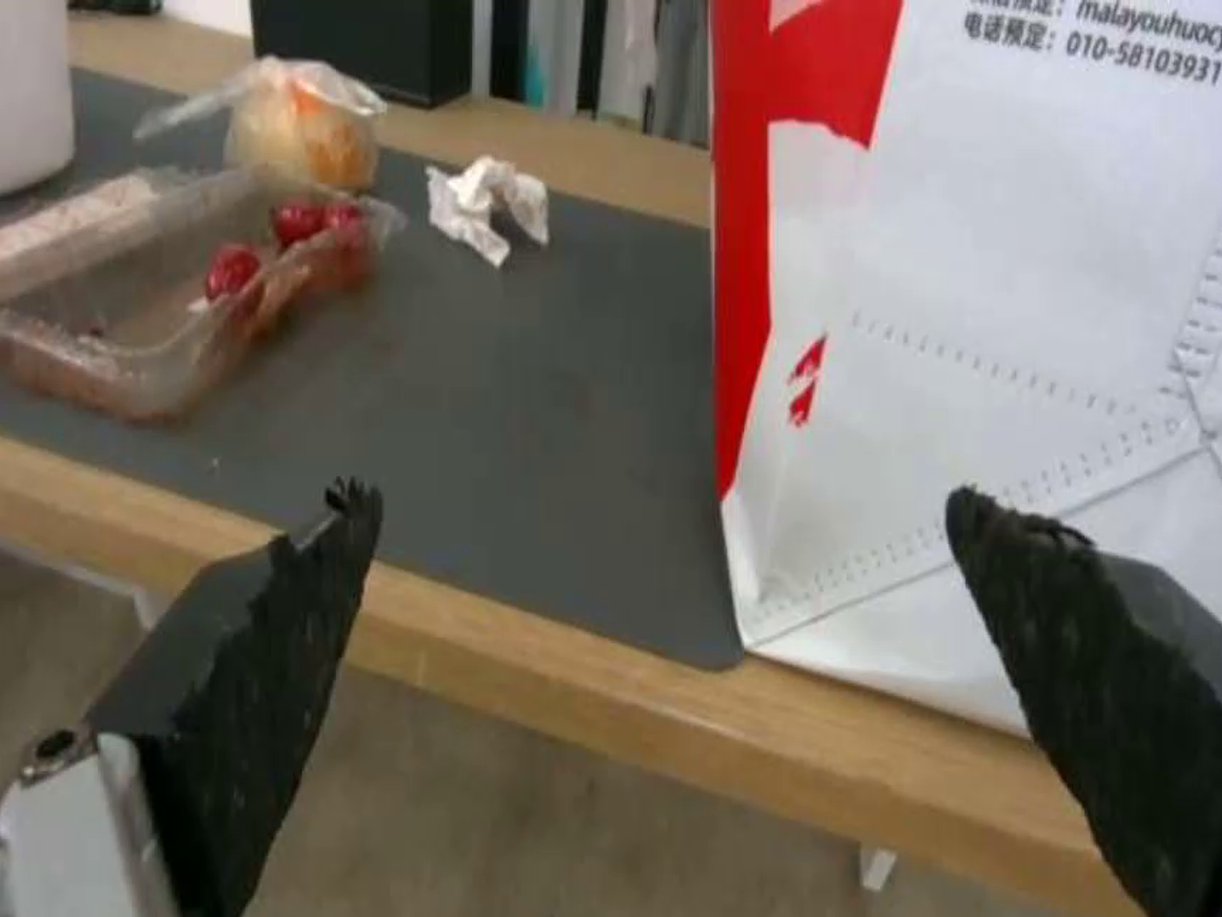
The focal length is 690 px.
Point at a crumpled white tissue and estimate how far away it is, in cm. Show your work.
Pixel: (492, 201)
Edges: (428, 215), (548, 208)
Size in pixels = √((548 − 428)² + (215 − 208)²) = 120 px
Real size ≈ 8.3 cm
Depth = focal length × real size / size in pixels = 690 × 8.3 / 120 = 47.7 cm
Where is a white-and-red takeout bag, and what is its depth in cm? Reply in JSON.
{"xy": [1007, 312], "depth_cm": 19.1}
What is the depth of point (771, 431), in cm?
23.5
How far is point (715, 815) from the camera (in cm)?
120.2
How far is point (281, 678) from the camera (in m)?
0.09
